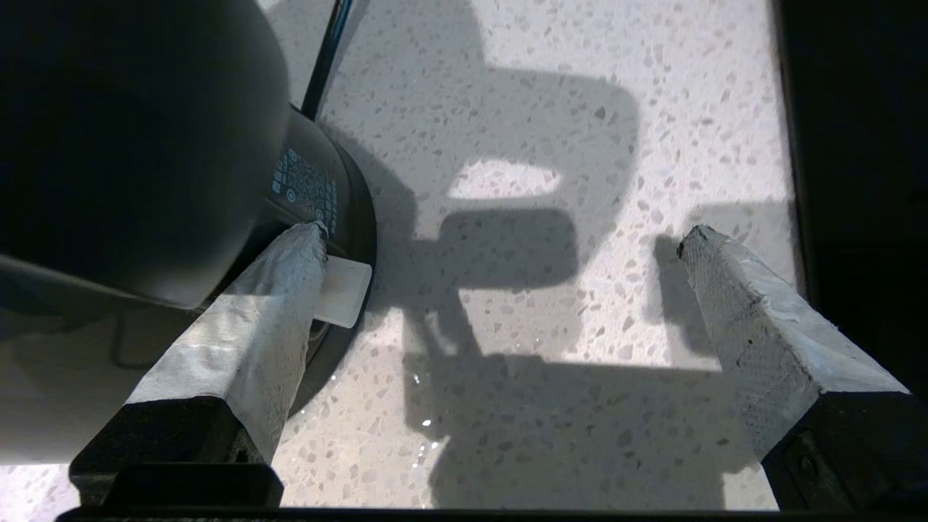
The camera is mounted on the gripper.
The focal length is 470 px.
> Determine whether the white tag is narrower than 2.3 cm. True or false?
true
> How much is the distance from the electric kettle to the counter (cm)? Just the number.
12
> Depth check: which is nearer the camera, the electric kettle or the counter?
electric kettle
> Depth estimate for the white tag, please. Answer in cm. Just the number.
12
